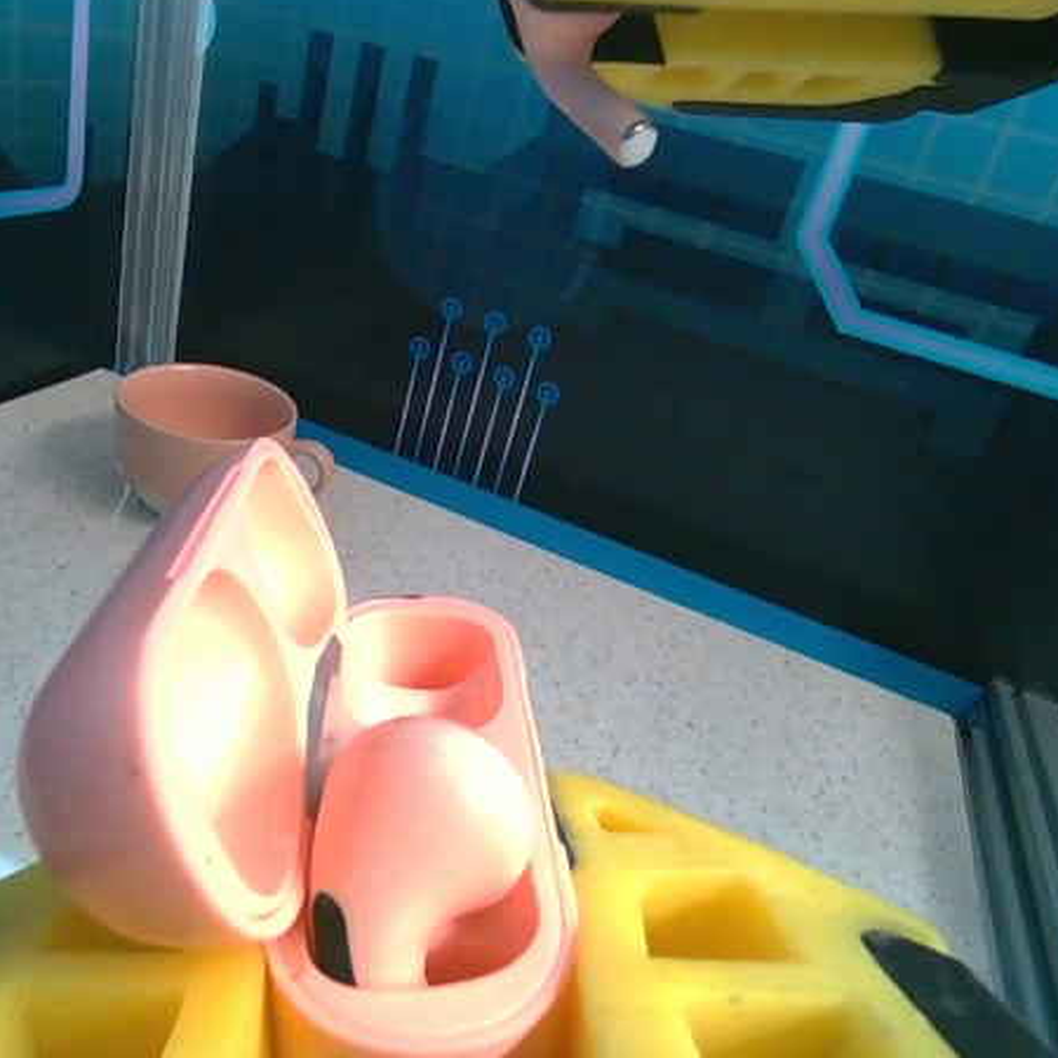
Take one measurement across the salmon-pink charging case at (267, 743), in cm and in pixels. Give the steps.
Physical size ~ 3.8 cm
Endpoints: (94, 613), (568, 969)
Size in the image = sqrt((568 - 94)**2 + (969 - 613)**2) = 593 px
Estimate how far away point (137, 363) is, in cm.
82.5
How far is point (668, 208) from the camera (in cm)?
62.5
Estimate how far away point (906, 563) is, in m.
0.64
